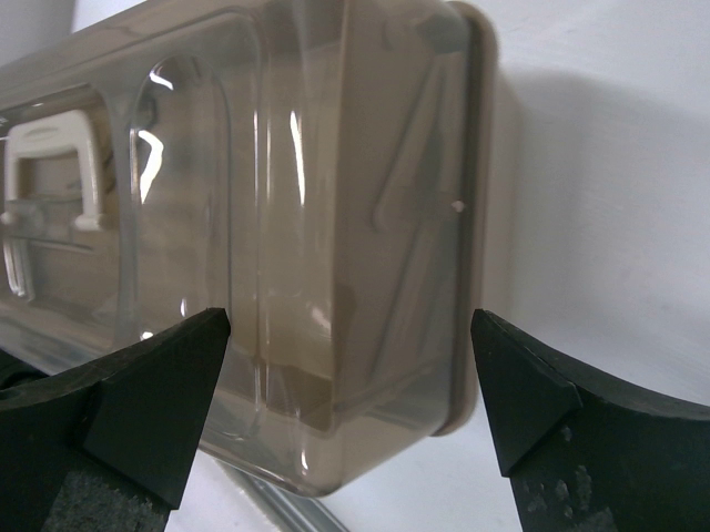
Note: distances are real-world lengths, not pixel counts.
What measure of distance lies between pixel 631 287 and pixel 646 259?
19mm

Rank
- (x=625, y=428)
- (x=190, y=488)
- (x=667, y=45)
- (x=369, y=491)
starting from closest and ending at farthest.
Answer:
(x=625, y=428)
(x=667, y=45)
(x=369, y=491)
(x=190, y=488)

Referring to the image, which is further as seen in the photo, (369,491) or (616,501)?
(369,491)

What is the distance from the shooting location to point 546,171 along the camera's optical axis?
28.8 cm

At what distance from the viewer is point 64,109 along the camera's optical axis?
22.7 centimetres

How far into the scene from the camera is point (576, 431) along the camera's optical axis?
0.247 ft

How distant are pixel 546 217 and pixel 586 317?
7.0 cm

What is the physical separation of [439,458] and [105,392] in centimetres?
31.9

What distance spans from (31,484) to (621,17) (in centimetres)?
33.5

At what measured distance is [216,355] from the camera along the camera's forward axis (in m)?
0.140

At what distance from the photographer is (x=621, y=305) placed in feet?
0.889

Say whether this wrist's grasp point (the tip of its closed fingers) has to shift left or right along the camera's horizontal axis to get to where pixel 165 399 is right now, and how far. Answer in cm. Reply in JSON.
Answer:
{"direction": "left", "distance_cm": 4.2}

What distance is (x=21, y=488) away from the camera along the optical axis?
0.207 feet

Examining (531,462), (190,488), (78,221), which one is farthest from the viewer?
(190,488)

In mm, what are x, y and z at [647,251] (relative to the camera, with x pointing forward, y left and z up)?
(261, -171, 7)

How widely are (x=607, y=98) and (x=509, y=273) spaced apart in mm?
126

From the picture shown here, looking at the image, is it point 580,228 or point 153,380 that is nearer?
point 153,380

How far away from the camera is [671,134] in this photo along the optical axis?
25.0 centimetres

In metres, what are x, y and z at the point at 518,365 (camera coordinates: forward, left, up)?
(0.102, -0.036, -0.024)

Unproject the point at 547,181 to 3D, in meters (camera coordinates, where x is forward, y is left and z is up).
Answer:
(0.289, -0.121, 0.054)

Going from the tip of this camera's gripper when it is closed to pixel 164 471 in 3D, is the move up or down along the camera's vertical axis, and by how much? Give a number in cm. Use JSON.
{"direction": "down", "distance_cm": 3.1}

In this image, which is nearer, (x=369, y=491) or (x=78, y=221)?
(x=78, y=221)

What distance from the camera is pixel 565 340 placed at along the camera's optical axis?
0.954 feet

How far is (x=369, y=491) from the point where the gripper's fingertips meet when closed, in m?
0.308

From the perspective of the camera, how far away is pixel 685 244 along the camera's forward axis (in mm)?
251

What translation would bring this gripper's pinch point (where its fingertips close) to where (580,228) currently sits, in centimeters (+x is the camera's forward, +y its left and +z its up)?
(13.1, -14.6, 4.1)

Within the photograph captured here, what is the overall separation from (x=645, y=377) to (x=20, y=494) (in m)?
0.304
